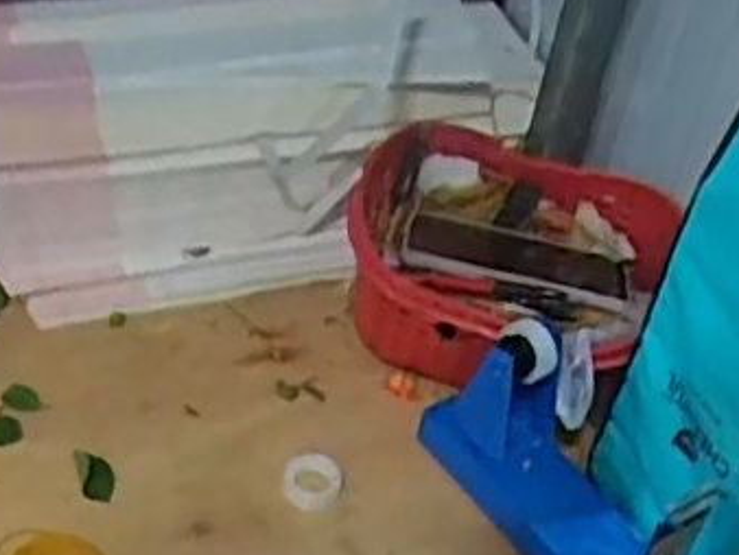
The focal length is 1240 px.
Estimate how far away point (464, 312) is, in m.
0.805
